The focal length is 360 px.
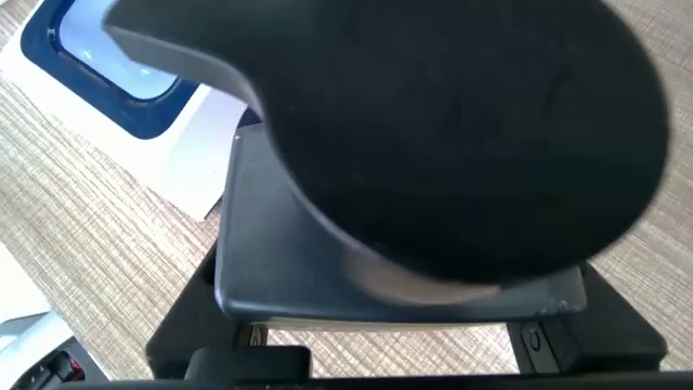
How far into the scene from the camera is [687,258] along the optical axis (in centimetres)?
15.0

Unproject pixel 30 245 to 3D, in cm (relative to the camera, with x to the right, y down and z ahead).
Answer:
(-16.6, 2.7, 18.6)

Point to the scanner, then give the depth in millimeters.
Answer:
[119,76], 136 millimeters

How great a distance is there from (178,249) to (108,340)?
52mm

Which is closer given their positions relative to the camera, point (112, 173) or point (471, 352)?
point (471, 352)

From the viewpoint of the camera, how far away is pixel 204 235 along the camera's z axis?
0.579 ft

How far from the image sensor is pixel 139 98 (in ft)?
0.432

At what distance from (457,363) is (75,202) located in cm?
20.9

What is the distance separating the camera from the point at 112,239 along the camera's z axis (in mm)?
182

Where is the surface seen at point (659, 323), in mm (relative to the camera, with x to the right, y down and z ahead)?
(130, 53, 145)

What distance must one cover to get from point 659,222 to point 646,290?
0.031 m

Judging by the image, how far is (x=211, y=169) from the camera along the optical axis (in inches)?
6.05

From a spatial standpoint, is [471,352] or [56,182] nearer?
[471,352]

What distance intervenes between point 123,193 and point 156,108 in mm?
83

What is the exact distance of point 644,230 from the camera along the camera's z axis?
0.507ft

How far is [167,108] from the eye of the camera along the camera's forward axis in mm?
128

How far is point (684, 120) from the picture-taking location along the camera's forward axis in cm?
16.2
